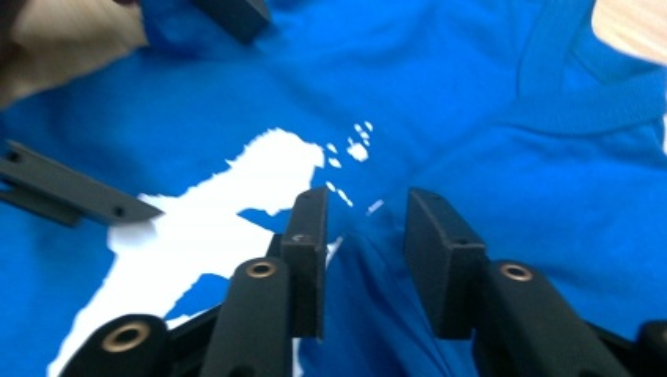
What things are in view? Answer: Blue shirt with a white print, black gripper fingers, another dark gripper-like part, light tan surface
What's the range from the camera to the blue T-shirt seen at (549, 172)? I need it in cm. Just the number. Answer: 12.6
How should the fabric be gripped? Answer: Pinch a fold of it gently between the fingers and lift slowly so it doesn't slip or stretch.
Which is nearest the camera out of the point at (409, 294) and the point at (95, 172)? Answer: point at (409, 294)
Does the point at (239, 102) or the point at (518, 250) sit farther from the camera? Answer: point at (239, 102)
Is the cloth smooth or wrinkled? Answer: It is partly wrinkled, with a raised fold near the gripper's fingers.
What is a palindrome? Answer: A palindrome is a word or phrase that reads the same forwards and backwards, such as "level".
